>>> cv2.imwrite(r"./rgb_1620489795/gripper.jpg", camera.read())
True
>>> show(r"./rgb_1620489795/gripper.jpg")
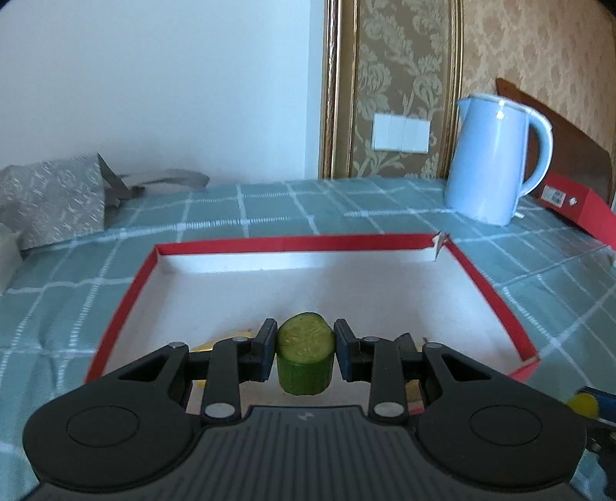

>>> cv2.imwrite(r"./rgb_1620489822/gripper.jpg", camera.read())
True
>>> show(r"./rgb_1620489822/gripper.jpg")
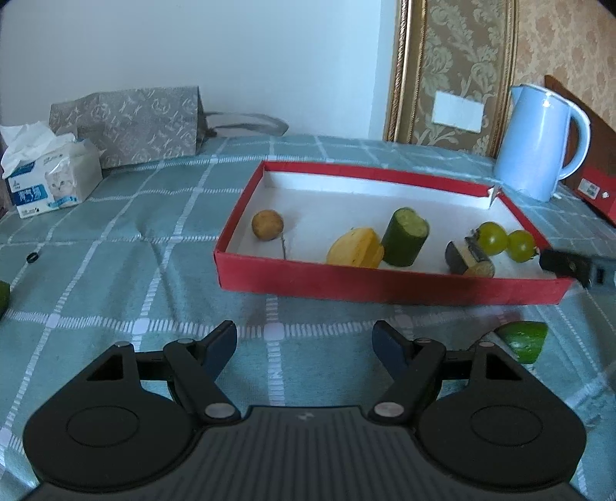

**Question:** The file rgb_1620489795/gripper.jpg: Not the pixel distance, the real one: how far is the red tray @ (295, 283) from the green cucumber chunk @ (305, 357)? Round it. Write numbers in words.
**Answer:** Fifteen centimetres

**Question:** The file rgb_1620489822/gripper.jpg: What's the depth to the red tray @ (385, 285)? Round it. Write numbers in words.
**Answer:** Nineteen centimetres

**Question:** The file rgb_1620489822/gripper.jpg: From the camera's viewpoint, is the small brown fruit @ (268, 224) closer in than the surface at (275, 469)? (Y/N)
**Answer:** N

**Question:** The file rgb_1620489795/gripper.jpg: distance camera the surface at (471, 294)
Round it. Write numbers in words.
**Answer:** Twenty-five centimetres

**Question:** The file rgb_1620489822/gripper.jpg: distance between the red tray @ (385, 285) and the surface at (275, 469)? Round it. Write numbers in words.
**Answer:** Sixteen centimetres

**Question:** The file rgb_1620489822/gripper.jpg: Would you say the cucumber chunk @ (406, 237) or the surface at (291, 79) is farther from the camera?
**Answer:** The surface at (291, 79)

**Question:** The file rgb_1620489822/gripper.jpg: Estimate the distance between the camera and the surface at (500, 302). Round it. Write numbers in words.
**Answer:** Twenty centimetres

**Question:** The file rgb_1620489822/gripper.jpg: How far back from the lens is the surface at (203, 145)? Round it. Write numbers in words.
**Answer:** Forty-seven centimetres

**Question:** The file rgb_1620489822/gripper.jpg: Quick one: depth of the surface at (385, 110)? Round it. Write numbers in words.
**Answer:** Sixty-two centimetres

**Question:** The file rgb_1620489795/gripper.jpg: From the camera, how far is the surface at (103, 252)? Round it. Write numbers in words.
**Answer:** Thirty-one centimetres

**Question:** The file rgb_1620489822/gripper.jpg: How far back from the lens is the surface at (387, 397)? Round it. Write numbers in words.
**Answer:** Seven centimetres

